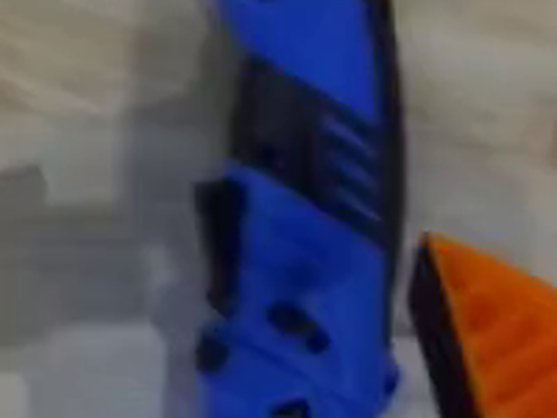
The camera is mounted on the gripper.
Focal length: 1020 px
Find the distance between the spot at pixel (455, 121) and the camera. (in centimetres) 29.9 cm, roughly.
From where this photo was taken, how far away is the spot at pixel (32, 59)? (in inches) It's about 10.5 in away.
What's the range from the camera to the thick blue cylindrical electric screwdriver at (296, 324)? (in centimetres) The thick blue cylindrical electric screwdriver at (296, 324) sits about 25.4 cm away.
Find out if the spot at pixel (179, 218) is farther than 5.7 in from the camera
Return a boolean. true
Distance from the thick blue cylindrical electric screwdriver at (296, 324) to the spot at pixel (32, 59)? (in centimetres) Looks like 9.8 cm.
